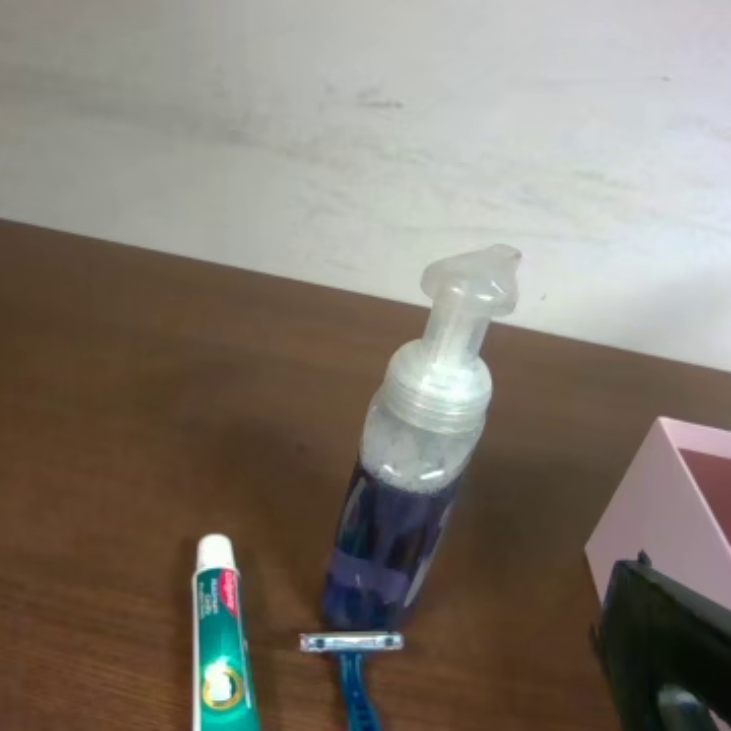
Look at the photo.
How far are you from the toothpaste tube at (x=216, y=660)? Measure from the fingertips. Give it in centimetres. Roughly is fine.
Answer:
18 cm
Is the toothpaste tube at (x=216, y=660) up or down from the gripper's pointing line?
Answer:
down
